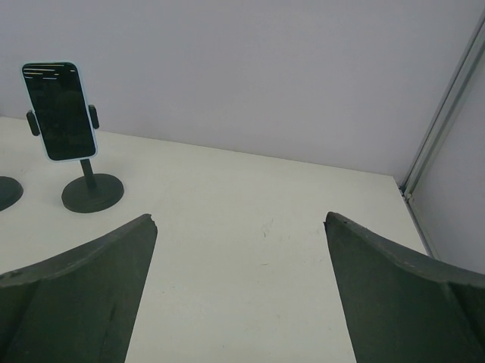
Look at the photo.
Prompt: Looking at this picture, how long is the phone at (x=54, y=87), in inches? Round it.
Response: 6 inches.

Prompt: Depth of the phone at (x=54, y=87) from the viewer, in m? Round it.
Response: 0.42 meters.

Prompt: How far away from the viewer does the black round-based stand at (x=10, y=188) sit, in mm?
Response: 564 millimeters.

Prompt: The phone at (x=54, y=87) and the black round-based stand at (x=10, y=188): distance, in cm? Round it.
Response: 27 centimeters.

